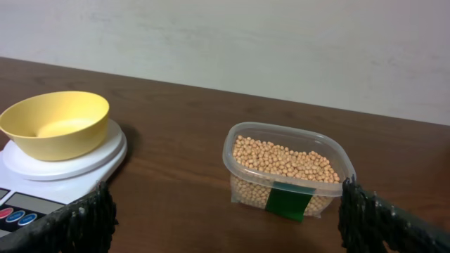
Q: What side-to-side motion aligns the claw with the white scale at (43, 185) (inches)? Round it.
A: Roughly 8 inches left.
Q: L/R offset to the green label at (288, 202) from the tips (inches)? Round it.
A: Estimate: 3 inches right.
Q: If I wanted my jaws lined up with the pale yellow bowl at (55, 123), how far would I slide sideways (inches)? Round it.
A: Probably 9 inches left.
Q: From where this photo was taken, how far away is the green label at (288, 202) (inches)? Round it.
A: Maybe 10 inches.
